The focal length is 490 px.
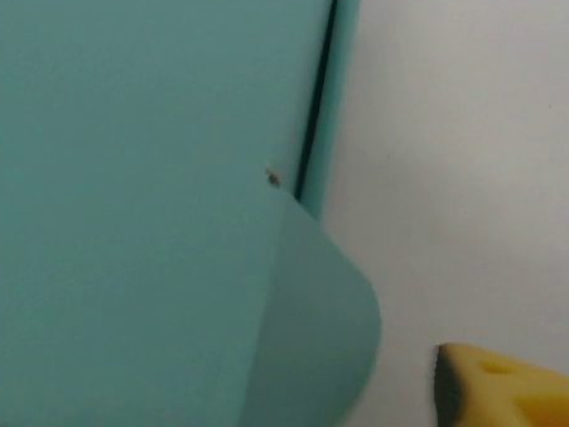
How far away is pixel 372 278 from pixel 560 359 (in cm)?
5.9

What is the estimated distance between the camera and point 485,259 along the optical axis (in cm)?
14.7

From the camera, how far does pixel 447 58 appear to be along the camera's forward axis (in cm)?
16.8

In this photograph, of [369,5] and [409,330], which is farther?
[369,5]

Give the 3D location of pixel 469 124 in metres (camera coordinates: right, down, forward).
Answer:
(0.063, -0.030, 0.161)

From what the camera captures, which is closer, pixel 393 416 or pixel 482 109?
pixel 393 416

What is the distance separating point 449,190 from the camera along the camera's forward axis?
15.4 centimetres

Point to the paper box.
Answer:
(112, 159)

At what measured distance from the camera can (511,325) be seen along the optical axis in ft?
0.46

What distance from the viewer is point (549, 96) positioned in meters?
0.16

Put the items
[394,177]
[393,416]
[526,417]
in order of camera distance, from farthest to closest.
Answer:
[394,177] > [393,416] > [526,417]

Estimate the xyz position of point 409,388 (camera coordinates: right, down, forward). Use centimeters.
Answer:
(3.5, 4.9, 13.7)

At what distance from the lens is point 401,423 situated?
0.14 metres

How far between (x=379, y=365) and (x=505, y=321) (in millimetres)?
40

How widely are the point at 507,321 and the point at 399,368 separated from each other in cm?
3.5

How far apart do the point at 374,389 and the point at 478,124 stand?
92 mm

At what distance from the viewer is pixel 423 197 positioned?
15.4 cm

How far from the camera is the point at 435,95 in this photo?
0.539 feet
